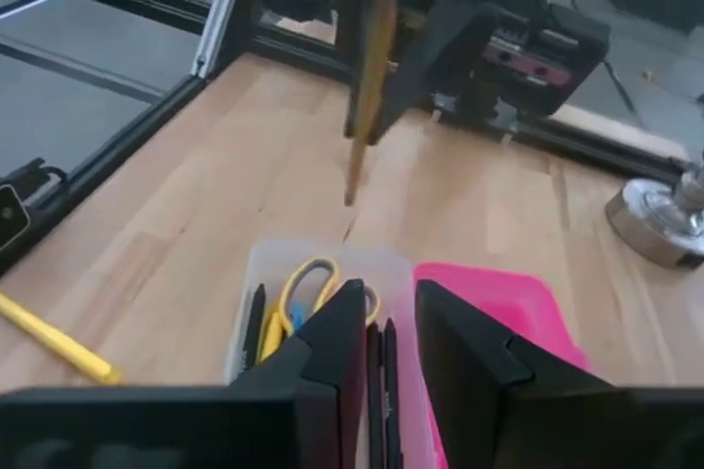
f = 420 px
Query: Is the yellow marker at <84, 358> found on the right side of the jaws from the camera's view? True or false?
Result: False.
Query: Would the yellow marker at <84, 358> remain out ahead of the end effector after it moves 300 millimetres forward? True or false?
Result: False.
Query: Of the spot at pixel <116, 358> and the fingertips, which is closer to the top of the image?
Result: The fingertips.
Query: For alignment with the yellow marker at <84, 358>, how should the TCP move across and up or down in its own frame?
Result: 0.183 metres left / 0.113 metres down.
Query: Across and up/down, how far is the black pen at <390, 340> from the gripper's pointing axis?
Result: 0.018 metres right / 0.139 metres down.
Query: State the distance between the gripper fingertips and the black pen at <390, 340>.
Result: Roughly 0.232 metres.
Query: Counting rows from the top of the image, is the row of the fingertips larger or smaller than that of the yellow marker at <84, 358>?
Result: Smaller.
